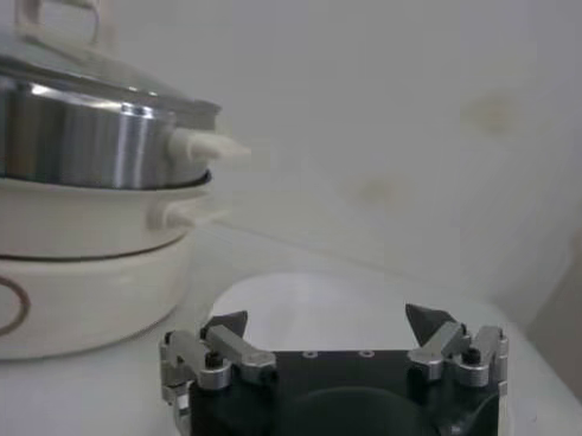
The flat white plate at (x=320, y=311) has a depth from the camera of 48.8 centimeters.
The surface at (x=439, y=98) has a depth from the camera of 65.2 centimeters.
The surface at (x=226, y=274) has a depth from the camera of 54.5 centimeters.
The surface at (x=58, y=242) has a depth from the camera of 28.5 centimeters.
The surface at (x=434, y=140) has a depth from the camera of 66.8 centimeters.
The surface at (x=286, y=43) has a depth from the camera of 67.6 centimeters.
